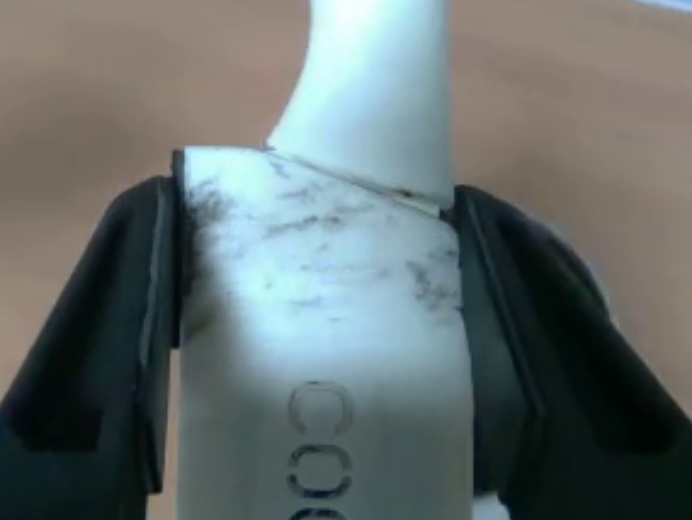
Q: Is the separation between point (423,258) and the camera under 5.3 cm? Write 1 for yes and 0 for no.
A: 0
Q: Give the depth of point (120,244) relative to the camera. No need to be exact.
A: Roughly 11 cm.
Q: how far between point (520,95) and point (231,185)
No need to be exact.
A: 63 cm
